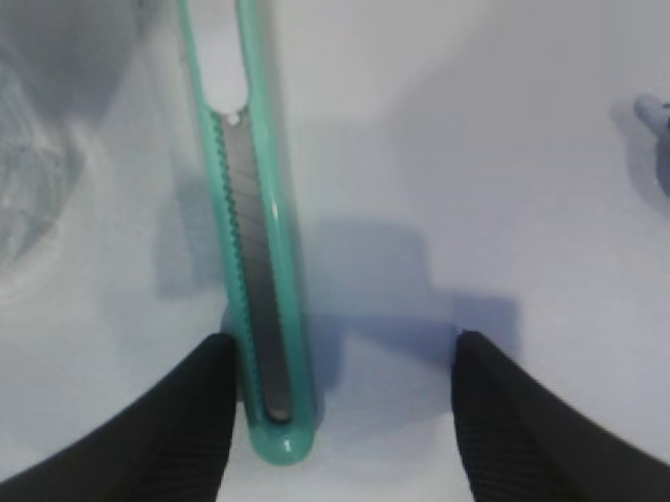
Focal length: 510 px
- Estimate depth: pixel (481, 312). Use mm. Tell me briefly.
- The camera is separated from pixel (481, 312) by 122 millimeters.
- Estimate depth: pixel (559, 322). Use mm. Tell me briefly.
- The camera is separated from pixel (559, 322) by 122 millimeters.
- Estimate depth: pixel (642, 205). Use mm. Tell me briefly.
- The camera is separated from pixel (642, 205) by 117 millimeters.
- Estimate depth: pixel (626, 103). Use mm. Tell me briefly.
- The camera is separated from pixel (626, 103) by 113 millimeters.
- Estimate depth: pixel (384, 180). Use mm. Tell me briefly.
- The camera is separated from pixel (384, 180) by 117 millimeters.
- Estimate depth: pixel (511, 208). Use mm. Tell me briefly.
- The camera is separated from pixel (511, 208) by 117 millimeters.
